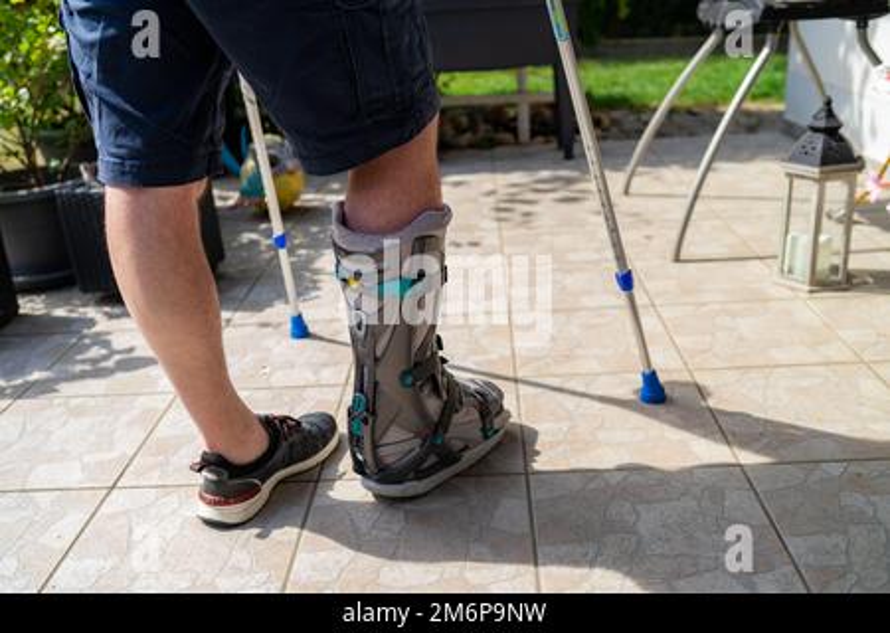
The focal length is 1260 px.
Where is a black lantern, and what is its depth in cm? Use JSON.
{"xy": [819, 206], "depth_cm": 243.9}
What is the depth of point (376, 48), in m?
1.602
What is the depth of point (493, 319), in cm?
249.9
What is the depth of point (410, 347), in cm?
182.0
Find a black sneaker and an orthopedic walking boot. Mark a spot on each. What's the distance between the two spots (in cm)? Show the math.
Black sneaker: pixel (266, 471), depth ≈ 190.2 cm
Orthopedic walking boot: pixel (408, 364), depth ≈ 182.8 cm
Offset across the image ≈ 27.2 cm
Depth offset = 190.2 − 182.8 = 7.4 cm
Distance = √(offset across the image² + depth offset²) = √(27.2² + 7.4²) = 28.2 cm
